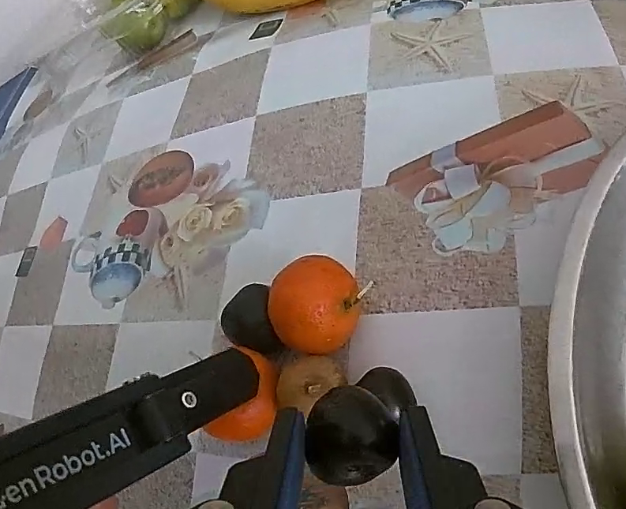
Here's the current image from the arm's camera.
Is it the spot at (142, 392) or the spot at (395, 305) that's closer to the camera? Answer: The spot at (142, 392)
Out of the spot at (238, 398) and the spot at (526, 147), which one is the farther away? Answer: The spot at (526, 147)
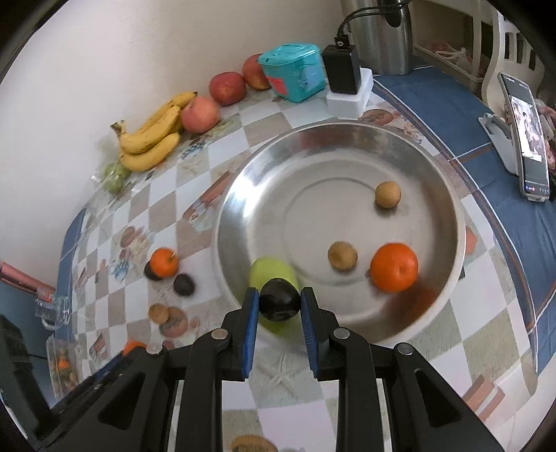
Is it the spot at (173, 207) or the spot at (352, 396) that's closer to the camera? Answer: The spot at (352, 396)
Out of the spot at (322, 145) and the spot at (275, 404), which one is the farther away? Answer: The spot at (322, 145)
